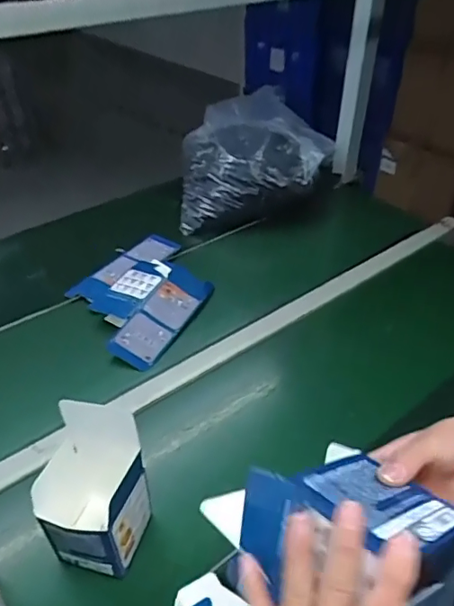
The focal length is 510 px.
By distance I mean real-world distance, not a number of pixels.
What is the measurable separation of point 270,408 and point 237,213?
1.384 feet

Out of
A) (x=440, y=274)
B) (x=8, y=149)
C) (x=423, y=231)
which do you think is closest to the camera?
(x=440, y=274)

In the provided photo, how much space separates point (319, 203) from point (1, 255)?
0.653m

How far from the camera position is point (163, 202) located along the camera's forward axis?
1.069 meters

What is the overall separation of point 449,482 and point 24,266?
0.818 meters

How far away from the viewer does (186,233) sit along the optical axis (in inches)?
41.03

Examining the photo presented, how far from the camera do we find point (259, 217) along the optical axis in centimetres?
108.1

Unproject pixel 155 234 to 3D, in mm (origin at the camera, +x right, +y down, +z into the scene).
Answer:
(-145, -139, 1040)

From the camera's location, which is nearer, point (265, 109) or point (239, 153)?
point (239, 153)

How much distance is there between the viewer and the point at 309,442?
0.856m

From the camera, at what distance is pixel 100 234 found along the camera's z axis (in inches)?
41.18

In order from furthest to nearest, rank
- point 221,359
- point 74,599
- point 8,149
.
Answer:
point 8,149 → point 221,359 → point 74,599

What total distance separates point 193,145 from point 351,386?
60.8 cm

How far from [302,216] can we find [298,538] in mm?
899

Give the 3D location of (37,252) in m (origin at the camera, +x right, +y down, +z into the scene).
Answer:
(-0.366, -0.097, 0.985)

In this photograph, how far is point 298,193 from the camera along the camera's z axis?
41.92 inches

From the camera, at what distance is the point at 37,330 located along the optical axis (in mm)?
805

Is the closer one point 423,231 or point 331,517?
point 331,517

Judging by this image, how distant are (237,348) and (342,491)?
495mm

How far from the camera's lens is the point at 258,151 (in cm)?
105.8

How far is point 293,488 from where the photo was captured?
32.1cm

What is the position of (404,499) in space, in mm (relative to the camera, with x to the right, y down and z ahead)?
(113, 125, 318)

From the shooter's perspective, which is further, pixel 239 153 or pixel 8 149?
pixel 8 149
